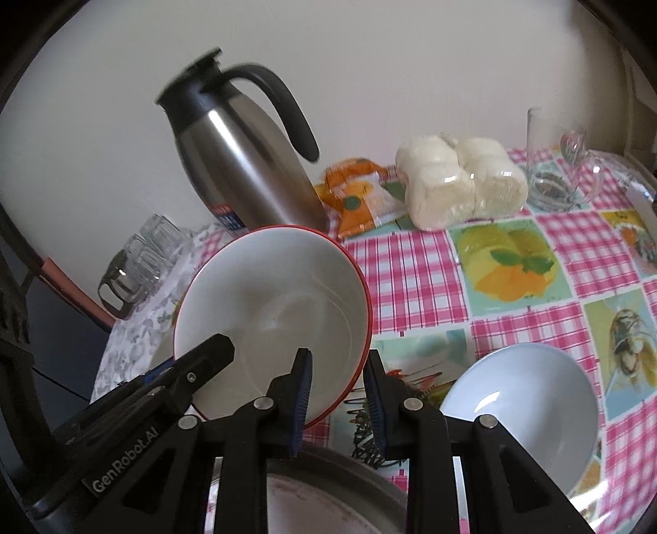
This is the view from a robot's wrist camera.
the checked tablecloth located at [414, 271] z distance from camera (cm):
24.4
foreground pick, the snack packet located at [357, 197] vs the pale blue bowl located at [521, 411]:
pale blue bowl
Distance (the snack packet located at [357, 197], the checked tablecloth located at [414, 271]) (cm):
11.1
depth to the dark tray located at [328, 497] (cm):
10.9
